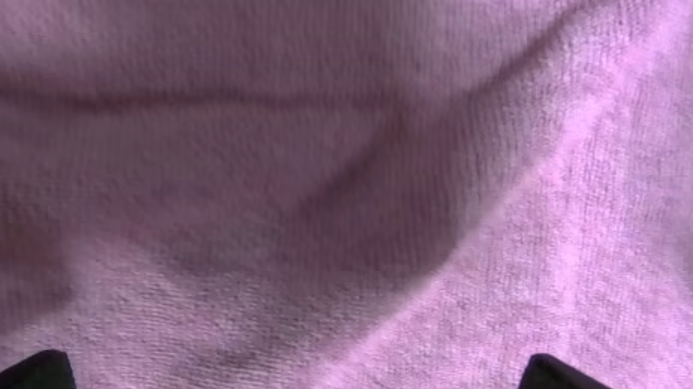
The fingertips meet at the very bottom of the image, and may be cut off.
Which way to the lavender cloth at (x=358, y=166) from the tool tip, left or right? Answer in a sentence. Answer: Measured against the claw, the lavender cloth lies right.
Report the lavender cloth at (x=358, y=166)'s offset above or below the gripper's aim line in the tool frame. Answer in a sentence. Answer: The up/down move of the end effector in its own frame that lines it up with the lavender cloth at (x=358, y=166) is 2.5 cm up.
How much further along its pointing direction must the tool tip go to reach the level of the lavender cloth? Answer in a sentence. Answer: Along the gripper's pointing direction, the lavender cloth lies ahead of the fingertips by 5.0 cm.
